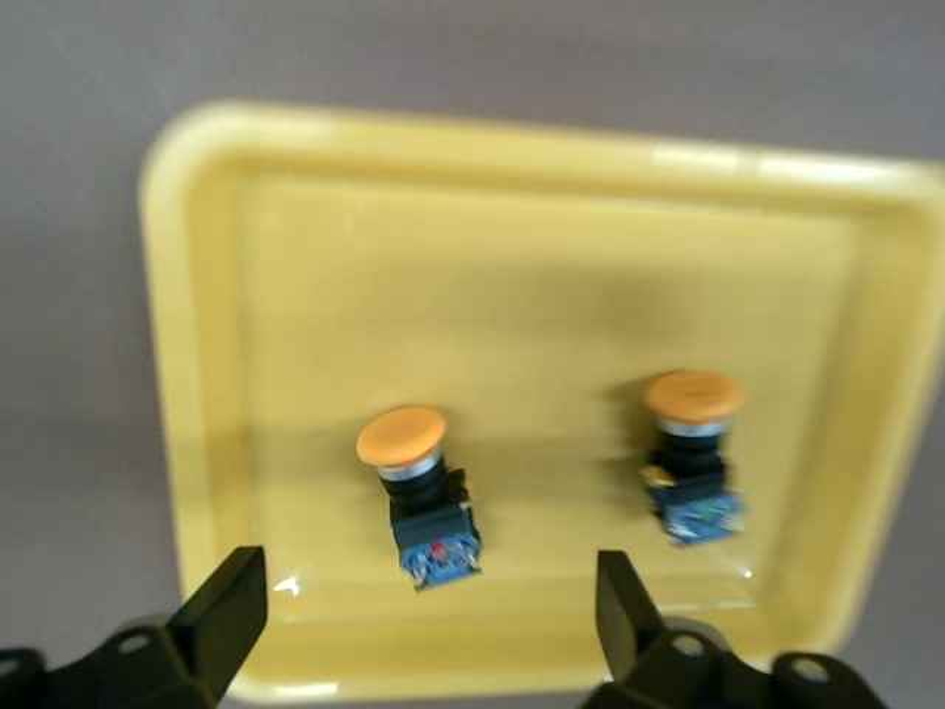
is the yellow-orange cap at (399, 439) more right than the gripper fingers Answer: Nope
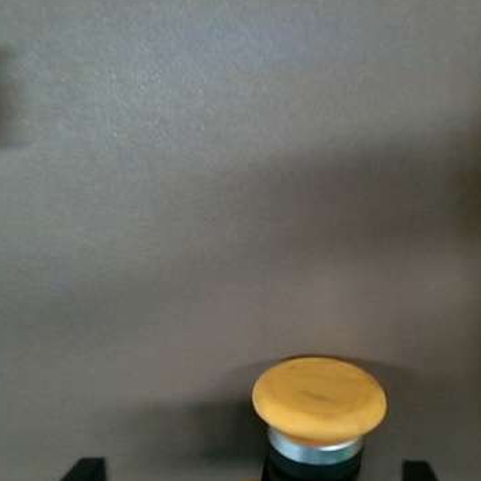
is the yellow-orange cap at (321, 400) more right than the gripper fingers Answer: Yep
